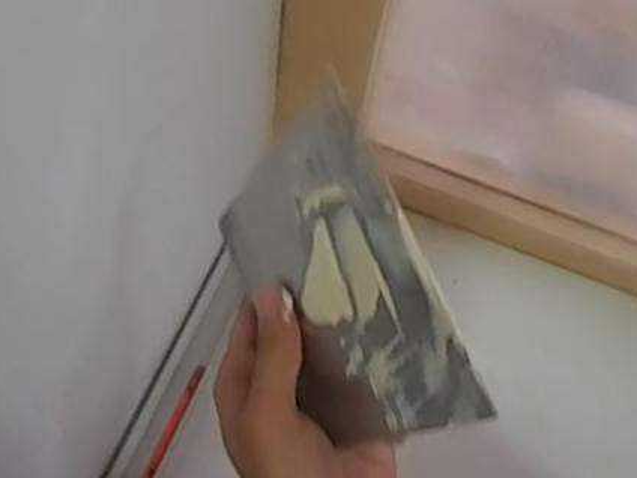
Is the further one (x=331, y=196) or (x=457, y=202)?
(x=457, y=202)

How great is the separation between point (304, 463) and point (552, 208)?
1.712ft

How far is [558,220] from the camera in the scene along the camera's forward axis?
0.805m

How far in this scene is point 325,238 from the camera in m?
0.342

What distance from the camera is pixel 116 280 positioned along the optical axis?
1.768 feet

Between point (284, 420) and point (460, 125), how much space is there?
0.529m

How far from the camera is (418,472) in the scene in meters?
0.718

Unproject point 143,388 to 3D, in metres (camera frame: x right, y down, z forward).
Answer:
(-0.149, 0.127, 0.724)

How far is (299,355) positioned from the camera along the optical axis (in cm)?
35.5

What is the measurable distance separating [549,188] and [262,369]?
0.518m

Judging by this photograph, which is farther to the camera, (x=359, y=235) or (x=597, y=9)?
(x=597, y=9)

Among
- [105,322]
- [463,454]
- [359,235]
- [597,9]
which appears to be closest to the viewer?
[359,235]

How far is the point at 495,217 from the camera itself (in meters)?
0.823

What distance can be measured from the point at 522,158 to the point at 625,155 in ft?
0.351

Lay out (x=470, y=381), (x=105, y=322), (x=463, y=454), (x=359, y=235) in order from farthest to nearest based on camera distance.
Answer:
(x=463, y=454), (x=105, y=322), (x=359, y=235), (x=470, y=381)

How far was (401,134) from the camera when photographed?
2.653ft

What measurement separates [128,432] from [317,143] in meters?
0.450

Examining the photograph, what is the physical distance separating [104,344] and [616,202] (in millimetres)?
495

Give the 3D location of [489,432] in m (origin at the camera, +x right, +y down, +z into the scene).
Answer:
(0.148, 0.167, 0.737)

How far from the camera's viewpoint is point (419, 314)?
315mm

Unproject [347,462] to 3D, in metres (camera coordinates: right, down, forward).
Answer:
(0.012, 0.092, 0.353)

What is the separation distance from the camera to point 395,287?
0.319 m

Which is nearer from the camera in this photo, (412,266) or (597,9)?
(412,266)
